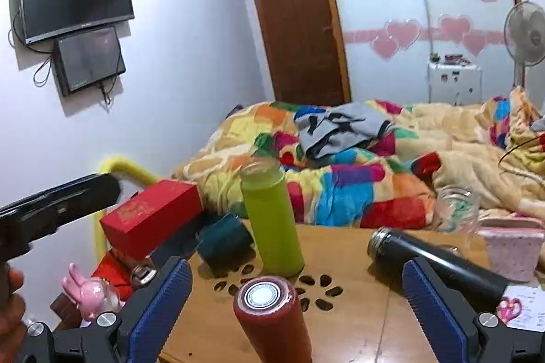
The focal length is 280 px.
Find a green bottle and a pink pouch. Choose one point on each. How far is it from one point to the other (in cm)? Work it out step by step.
Green bottle: pixel (264, 190), depth ≈ 35.4 cm
Pink pouch: pixel (515, 240), depth ≈ 44.8 cm
Difference in the image plane ≈ 50.9 cm
Depth difference = 44.8 - 35.4 = 9.4 cm
Straight-line distance = √(difference in the image plane² + depth difference²) = √(50.9² + 9.4²) = 51.8 cm
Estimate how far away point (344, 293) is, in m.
0.382
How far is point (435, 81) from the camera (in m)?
1.560
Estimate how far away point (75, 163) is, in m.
1.095
